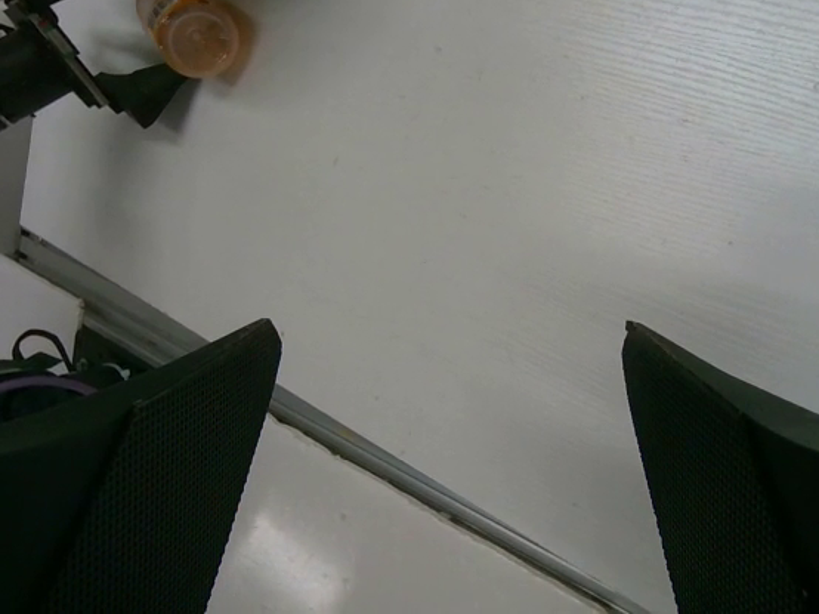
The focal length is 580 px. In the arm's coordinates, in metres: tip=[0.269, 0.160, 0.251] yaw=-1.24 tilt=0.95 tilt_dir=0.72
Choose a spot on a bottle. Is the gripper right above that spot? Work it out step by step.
Bottle: at (192, 25)
Where the gripper would land: (642, 284)
Error right in the image: about -0.344 m
Error up in the image: about 0.199 m
Image right, in the arm's axes = (cos(yaw), sin(yaw)) = (cos(-1.24), sin(-1.24)) = (0.325, -0.946)
Image up, in the arm's axes = (-sin(yaw), cos(yaw)) = (0.946, 0.325)
Move = error right * image right + error up * image up = -0.344 * (0.325, -0.946) + 0.199 * (0.946, 0.325) = (0.076, 0.390) m
Goal = tip + move = (0.269, 0.160) + (0.076, 0.390) = (0.345, 0.550) m
Distance to move = sqrt(0.076^2 + 0.390^2) = 0.397 m
Lined up (within 0.02 m)? 0.397 >= 0.02, so no
